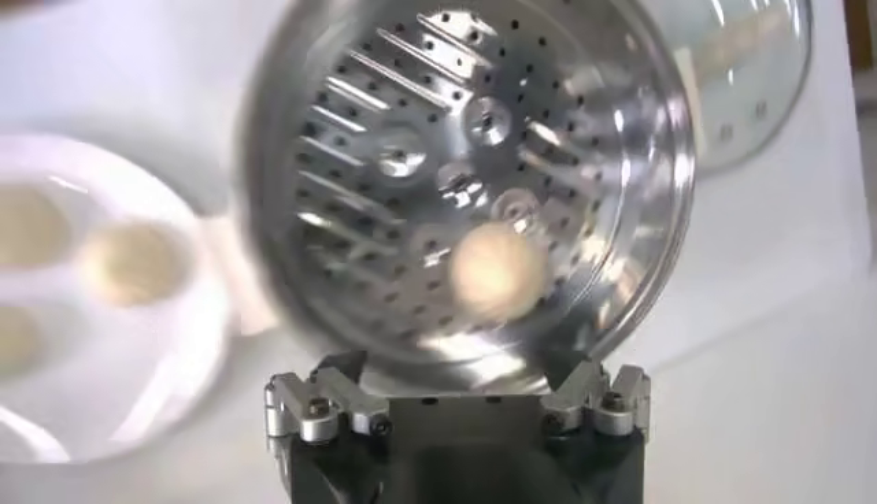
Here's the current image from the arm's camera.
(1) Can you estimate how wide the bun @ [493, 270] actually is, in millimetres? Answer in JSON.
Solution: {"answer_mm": 76}
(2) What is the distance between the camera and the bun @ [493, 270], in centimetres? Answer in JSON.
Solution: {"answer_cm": 33.6}
